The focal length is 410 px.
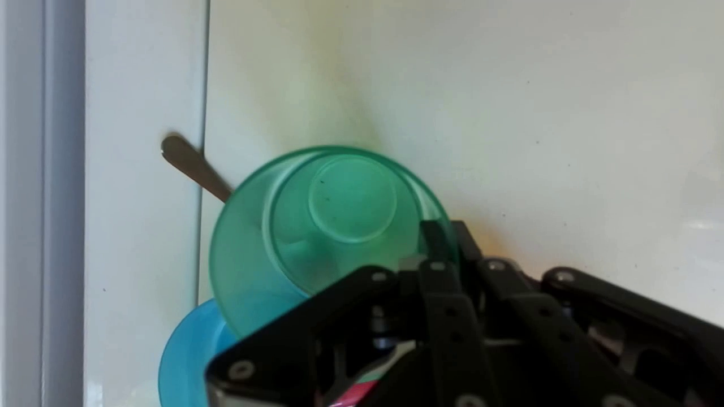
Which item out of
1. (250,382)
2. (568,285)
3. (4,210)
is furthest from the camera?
(4,210)

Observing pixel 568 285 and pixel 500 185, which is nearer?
pixel 568 285

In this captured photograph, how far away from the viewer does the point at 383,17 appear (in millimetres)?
275

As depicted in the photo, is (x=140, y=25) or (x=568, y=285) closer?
(x=568, y=285)

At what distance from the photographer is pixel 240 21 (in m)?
0.284

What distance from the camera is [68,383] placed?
1.091 feet

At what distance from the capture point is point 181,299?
303mm

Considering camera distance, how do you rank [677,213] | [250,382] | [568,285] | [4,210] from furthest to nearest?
[4,210]
[677,213]
[568,285]
[250,382]

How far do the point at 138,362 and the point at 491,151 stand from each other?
0.298 metres

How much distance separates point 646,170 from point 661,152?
14 millimetres

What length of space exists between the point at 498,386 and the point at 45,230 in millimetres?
383

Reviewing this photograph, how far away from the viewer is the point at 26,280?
0.323m

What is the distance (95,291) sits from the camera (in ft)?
1.001

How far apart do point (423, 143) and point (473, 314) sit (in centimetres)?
19.5

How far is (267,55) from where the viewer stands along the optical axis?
0.930 feet

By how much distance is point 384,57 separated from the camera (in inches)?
10.91

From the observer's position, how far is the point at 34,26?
12.47 inches

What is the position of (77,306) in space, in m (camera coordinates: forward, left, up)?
(0.322, 0.223, -0.079)

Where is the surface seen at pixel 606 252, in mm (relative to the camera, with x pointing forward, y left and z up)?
(276, -160, -32)

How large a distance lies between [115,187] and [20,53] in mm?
126

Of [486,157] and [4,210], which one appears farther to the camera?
[4,210]

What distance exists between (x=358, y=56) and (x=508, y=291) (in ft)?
0.693

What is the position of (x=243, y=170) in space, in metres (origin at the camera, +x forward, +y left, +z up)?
(0.292, 0.086, 0.024)
